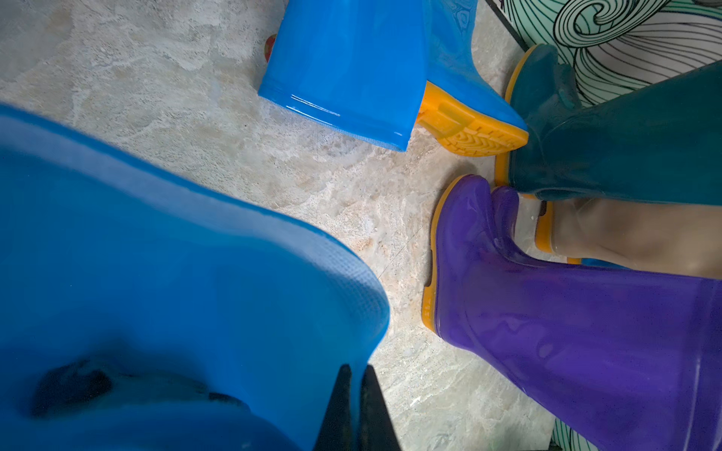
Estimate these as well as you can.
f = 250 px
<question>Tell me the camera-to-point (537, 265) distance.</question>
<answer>30.0 cm.</answer>
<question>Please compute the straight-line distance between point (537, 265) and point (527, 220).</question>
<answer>25.7 cm.</answer>
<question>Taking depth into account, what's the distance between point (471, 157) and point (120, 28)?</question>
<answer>45.5 cm.</answer>
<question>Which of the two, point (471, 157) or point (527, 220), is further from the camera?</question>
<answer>Point (527, 220).</answer>
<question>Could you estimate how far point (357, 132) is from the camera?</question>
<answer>28.2 cm.</answer>
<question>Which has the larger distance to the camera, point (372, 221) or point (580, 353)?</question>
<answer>Point (372, 221).</answer>
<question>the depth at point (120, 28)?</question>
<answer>22.1 cm.</answer>
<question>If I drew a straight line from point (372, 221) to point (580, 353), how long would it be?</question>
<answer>24.6 cm.</answer>
